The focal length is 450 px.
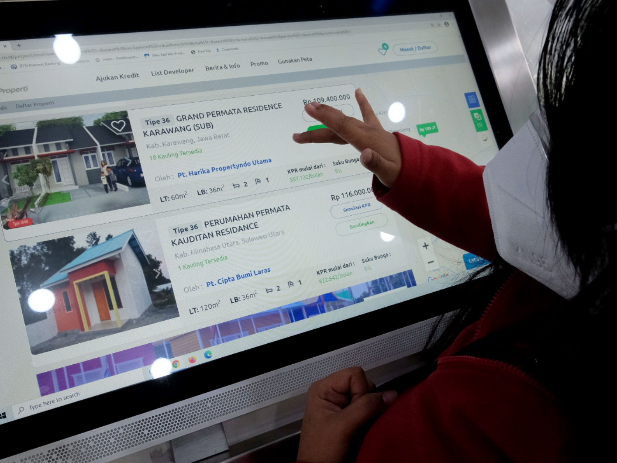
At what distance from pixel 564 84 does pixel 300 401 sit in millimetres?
539

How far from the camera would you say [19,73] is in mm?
534

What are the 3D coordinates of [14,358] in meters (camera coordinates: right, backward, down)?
(-0.32, -0.48, 0.14)

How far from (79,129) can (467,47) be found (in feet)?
2.09

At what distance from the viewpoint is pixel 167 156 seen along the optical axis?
579 mm

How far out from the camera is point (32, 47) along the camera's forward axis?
1.78ft

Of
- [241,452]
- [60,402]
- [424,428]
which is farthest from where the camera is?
[241,452]

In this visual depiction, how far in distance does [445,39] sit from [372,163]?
0.37 meters

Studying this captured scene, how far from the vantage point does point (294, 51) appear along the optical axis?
672 millimetres

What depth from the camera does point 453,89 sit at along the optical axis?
77 centimetres

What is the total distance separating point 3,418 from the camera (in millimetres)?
473

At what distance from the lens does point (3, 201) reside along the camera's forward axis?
50 cm

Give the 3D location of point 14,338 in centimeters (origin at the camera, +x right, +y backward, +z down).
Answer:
(-32, -48, 12)

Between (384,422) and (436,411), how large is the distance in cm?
6

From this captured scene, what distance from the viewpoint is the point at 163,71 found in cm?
60

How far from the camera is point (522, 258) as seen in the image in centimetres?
44

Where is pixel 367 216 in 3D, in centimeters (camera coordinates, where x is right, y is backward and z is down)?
(9, -67, -2)

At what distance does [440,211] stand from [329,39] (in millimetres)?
320

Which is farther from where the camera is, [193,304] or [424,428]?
[193,304]

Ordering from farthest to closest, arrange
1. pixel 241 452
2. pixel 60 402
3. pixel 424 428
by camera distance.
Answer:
pixel 241 452 > pixel 60 402 > pixel 424 428

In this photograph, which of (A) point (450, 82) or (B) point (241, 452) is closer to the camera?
(B) point (241, 452)

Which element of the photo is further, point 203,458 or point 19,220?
point 203,458

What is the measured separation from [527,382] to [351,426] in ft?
0.68
